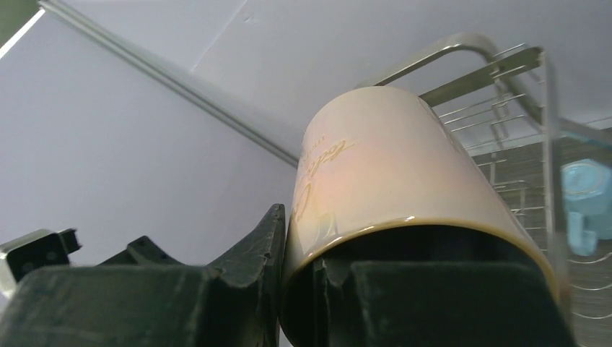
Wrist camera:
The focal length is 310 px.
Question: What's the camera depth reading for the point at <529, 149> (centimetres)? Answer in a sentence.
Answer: The camera is 63.8 centimetres from the point at <529, 149>.

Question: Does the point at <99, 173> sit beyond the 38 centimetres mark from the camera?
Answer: yes

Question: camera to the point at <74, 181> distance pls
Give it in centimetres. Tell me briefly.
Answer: Looks like 72.3 centimetres.

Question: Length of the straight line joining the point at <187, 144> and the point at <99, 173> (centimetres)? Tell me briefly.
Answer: 23.1 centimetres

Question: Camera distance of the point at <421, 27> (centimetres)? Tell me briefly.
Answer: Roughly 52.6 centimetres from the viewpoint.

